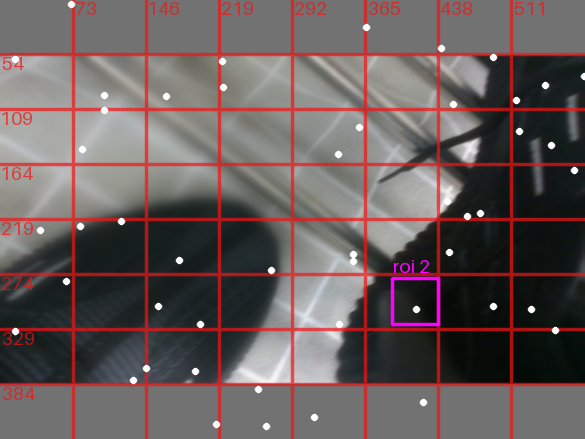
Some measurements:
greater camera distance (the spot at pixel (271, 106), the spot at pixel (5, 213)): the spot at pixel (271, 106)
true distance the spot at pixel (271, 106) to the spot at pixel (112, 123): 8.8 cm
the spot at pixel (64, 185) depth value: 20.4 cm
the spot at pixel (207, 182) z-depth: 22.6 cm
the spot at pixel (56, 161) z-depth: 20.5 cm
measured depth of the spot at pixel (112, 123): 21.7 cm
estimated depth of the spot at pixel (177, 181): 22.1 cm
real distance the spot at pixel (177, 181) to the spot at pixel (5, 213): 8.0 cm
